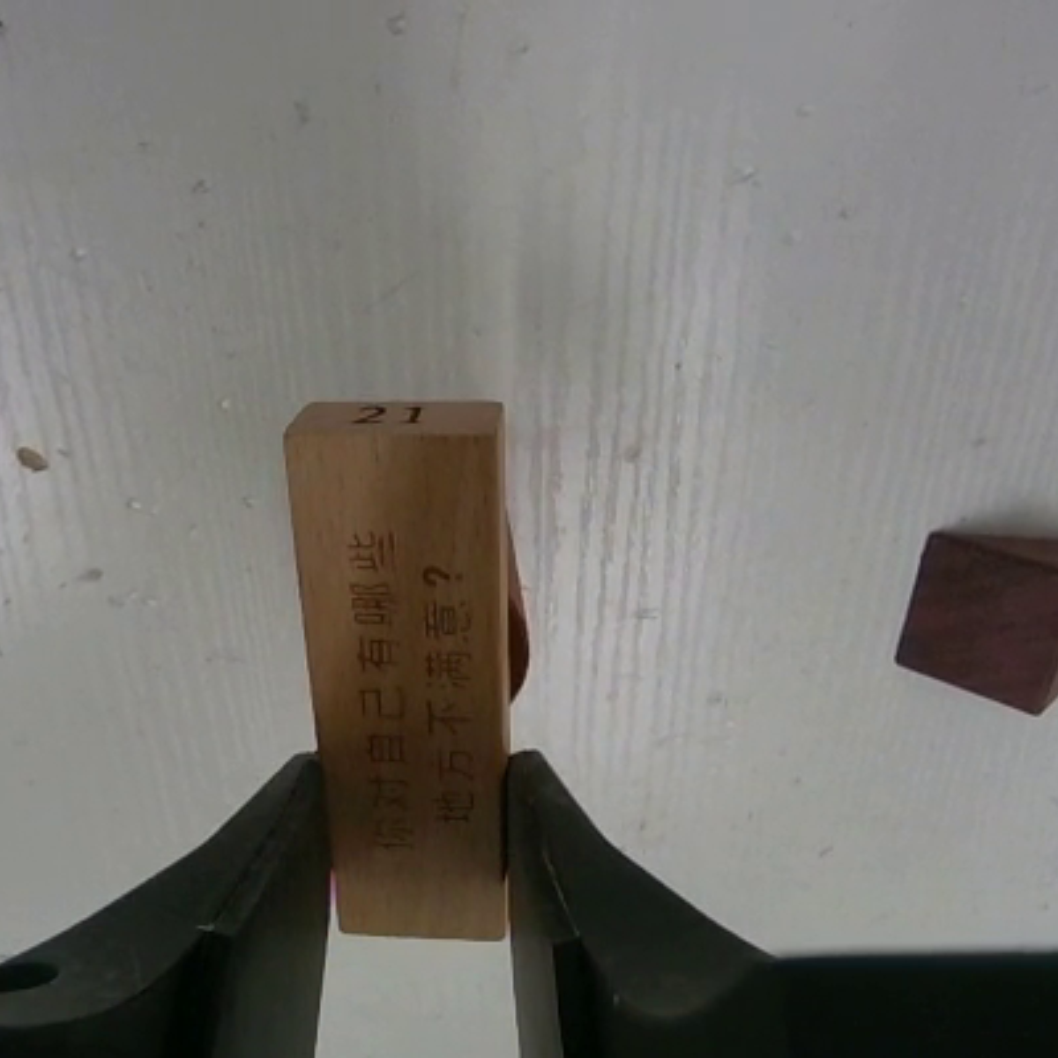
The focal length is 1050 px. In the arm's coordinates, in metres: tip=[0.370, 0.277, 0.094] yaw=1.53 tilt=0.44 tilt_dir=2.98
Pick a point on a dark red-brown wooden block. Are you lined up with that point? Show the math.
Dark red-brown wooden block: at (1001, 622)
Where the gripper would land: (421, 777)
Gap right in the image ≈ 0.112 m
Gap up in the image ≈ 0.000 m
Image right, in the arm's axes = (cos(yaw), sin(yaw)) = (cos(1.53), sin(1.53)) = (0.041, 0.999)
Image up, in the arm's axes = (-sin(yaw), cos(yaw)) = (-0.999, 0.041)
Move = gap right × image right + gap up × image up = 0.112 × (0.041, 0.999) + 0.000 × (-0.999, 0.041) = (0.005, 0.112) m
Target = tip + move = (0.370, 0.277) + (0.005, 0.112) = (0.375, 0.389) m
Length of the move = √(0.005² + 0.112²) = 0.112 m
Lined up (within 0.02 m)? 0.112 ≥ 0.02, so no
